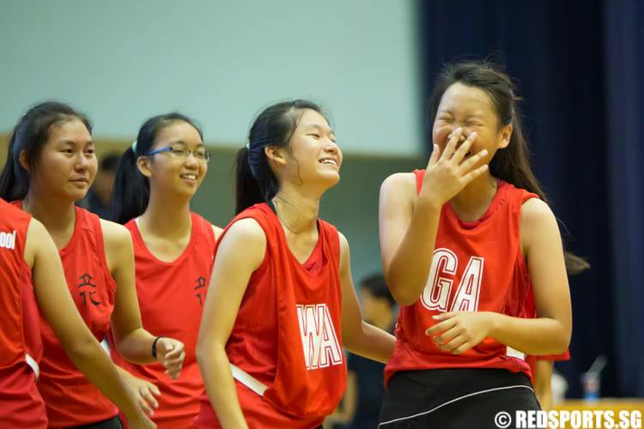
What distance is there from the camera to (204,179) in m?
16.1

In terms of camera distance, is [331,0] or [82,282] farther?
[331,0]

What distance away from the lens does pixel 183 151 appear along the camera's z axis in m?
7.77

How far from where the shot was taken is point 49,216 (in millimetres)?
6223

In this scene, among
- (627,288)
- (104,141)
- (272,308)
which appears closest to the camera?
(272,308)

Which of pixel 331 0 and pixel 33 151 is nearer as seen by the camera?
pixel 33 151

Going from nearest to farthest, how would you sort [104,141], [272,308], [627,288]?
[272,308] < [104,141] < [627,288]

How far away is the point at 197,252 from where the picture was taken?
25.0ft

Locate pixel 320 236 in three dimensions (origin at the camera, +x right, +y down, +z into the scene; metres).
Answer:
(0.00, 0.07, 6.03)

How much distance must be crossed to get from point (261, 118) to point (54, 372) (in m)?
1.08

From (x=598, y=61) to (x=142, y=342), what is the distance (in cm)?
1158

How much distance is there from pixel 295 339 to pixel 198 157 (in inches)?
94.2

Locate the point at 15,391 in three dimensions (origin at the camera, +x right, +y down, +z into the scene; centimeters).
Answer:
(-82, 47, 511)

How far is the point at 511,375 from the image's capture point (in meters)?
5.55

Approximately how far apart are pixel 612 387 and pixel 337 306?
36.7 feet

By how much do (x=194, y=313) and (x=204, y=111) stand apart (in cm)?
695

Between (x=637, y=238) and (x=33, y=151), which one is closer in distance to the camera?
(x=33, y=151)

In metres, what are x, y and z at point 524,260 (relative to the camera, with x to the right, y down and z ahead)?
(0.60, 0.14, 5.70)

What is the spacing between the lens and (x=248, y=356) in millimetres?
5594

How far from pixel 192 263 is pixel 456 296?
217cm

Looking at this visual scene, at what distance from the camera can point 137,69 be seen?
13.8 metres

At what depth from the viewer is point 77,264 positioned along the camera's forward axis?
6.11 metres

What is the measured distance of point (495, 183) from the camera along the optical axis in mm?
5957
